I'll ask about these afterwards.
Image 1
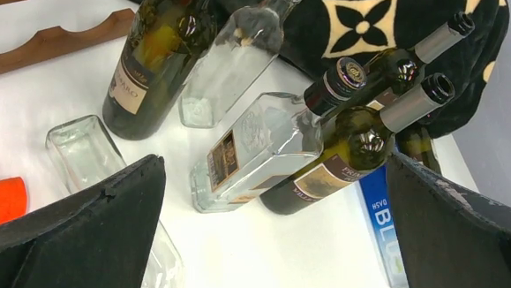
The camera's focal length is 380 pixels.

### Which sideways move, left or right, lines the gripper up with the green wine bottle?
left

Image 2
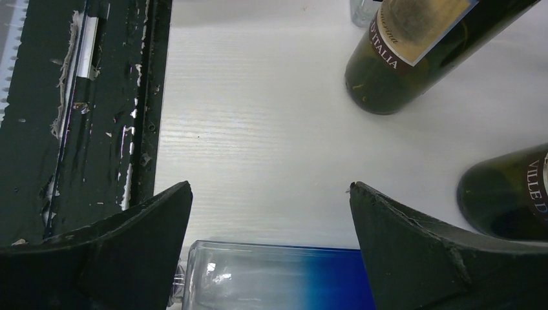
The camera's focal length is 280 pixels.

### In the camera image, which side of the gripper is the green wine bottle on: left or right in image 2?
right

